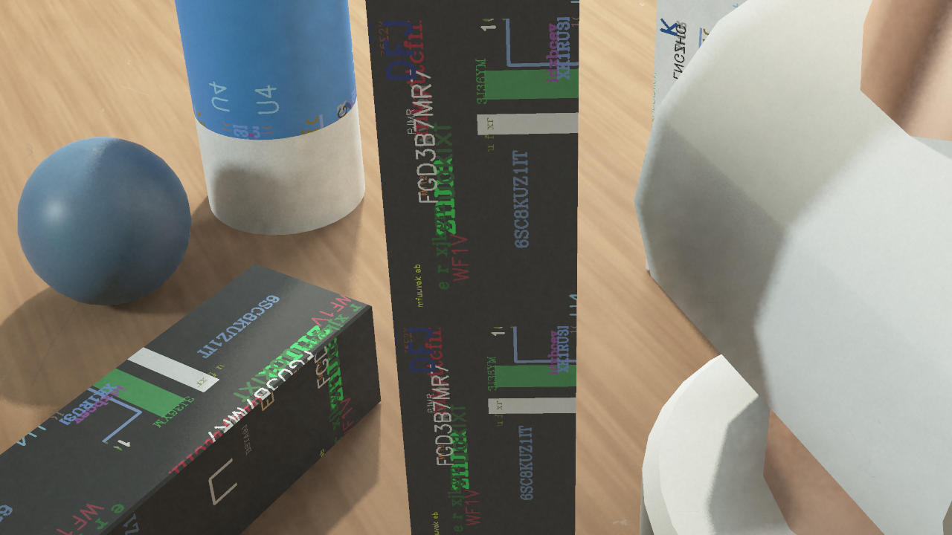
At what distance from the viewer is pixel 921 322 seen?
0.807ft

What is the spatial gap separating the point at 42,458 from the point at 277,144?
0.167 metres

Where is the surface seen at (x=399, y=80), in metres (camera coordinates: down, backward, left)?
(-0.034, -0.252, 0.014)

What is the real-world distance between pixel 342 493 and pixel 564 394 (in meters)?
0.119

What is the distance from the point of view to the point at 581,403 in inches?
16.54

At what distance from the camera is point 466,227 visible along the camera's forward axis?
10.62 inches

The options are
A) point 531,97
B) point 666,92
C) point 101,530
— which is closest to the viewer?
point 531,97

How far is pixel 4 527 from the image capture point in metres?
0.331

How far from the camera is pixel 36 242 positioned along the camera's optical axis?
1.448 feet

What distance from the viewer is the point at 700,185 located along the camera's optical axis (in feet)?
1.006

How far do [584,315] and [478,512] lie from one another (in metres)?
0.154

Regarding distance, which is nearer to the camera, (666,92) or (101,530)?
(101,530)

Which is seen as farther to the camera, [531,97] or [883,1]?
[883,1]

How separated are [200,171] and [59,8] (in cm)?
19.3

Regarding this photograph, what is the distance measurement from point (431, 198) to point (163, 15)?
0.447m

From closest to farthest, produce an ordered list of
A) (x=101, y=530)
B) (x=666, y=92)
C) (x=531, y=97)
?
(x=531, y=97) < (x=101, y=530) < (x=666, y=92)

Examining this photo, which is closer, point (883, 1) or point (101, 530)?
point (883, 1)

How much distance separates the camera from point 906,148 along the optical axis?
10.34 inches

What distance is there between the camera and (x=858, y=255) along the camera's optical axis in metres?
0.262

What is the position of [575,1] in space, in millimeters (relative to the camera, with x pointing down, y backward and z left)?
(-47, -242, -18)

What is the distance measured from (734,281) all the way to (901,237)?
4.8cm

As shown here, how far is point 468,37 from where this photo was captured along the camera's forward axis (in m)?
0.247

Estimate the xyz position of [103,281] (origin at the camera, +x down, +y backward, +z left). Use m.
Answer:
(0.005, -0.444, 0.121)
